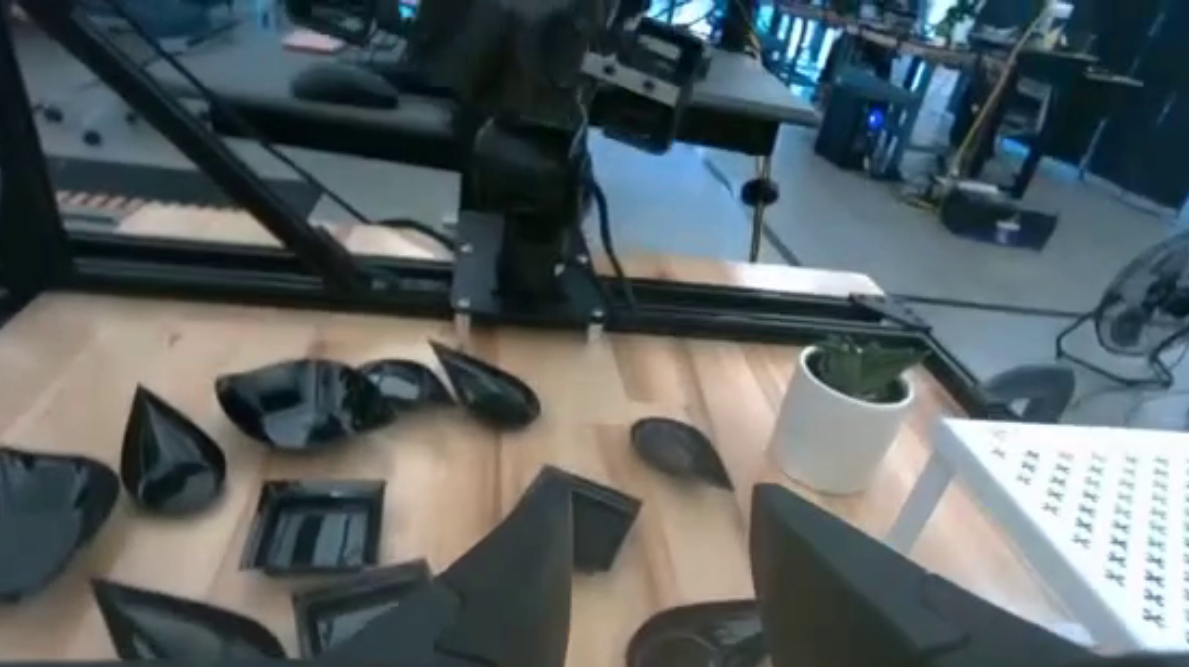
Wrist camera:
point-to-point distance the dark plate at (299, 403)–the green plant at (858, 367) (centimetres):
35
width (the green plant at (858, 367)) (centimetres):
6
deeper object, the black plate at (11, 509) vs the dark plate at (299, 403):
dark plate
